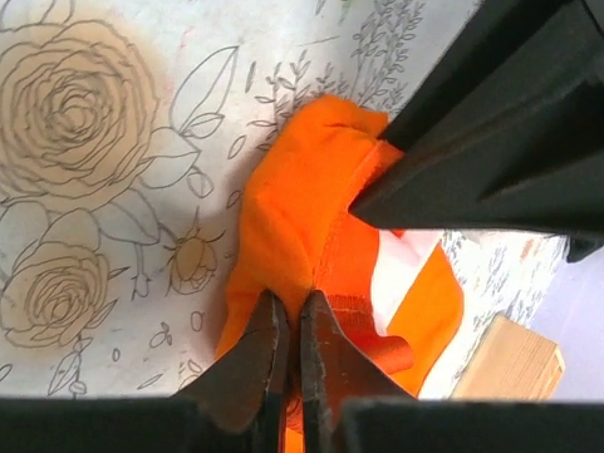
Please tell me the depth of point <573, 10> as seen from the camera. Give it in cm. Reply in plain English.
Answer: Point <573, 10> sits about 10.9 cm away.
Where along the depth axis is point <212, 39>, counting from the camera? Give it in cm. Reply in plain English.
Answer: It's about 12.8 cm away.
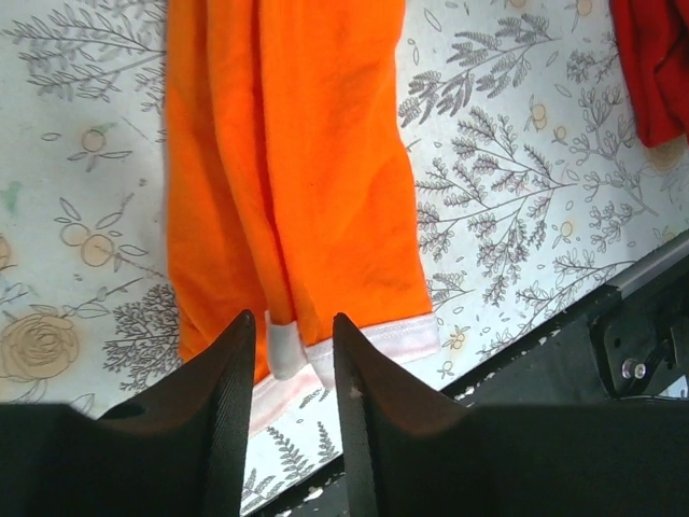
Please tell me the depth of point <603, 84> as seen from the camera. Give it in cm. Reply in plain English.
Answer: Point <603, 84> sits about 28.2 cm away.
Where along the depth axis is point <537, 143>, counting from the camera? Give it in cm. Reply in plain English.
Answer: It's about 26.5 cm away.
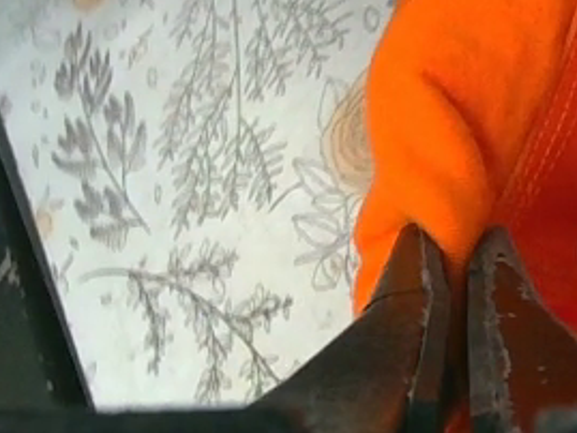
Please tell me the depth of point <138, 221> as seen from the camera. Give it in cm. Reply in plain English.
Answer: Point <138, 221> sits about 29.1 cm away.
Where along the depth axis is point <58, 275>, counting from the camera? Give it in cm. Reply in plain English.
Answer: It's about 30.8 cm away.
